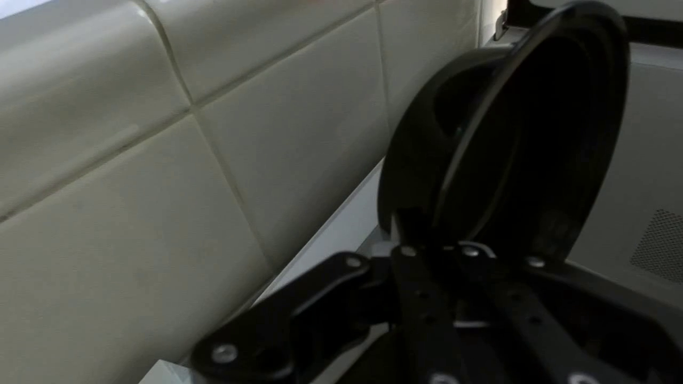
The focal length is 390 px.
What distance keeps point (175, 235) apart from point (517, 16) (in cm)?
35.1

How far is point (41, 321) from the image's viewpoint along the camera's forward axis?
7.46 inches

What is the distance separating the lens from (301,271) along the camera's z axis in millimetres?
285

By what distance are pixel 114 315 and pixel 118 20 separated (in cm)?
15.4

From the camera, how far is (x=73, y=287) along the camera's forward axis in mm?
195

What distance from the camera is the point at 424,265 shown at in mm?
121

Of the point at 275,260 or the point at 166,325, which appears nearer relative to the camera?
the point at 166,325

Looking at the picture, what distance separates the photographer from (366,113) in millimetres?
320

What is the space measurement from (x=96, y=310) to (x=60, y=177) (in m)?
0.08

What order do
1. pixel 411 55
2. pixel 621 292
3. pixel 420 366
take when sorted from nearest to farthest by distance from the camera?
pixel 420 366, pixel 621 292, pixel 411 55

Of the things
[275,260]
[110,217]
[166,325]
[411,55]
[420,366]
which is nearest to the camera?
[420,366]

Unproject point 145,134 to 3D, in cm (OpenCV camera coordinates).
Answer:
(-9.8, -2.9, 19.3)

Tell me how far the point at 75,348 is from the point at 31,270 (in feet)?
0.18

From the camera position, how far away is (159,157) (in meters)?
0.20

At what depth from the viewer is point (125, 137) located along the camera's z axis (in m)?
0.19

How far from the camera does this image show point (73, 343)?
8.08 inches

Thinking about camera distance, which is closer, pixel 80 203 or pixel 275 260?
pixel 80 203

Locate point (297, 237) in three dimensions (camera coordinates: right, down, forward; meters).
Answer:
(-0.037, 0.035, 0.314)

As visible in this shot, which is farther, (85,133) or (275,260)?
(275,260)

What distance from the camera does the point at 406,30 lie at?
1.034 ft

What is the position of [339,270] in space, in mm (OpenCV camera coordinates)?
(-1, 23, 115)

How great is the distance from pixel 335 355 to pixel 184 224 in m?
0.15

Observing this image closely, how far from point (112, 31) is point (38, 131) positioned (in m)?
0.05
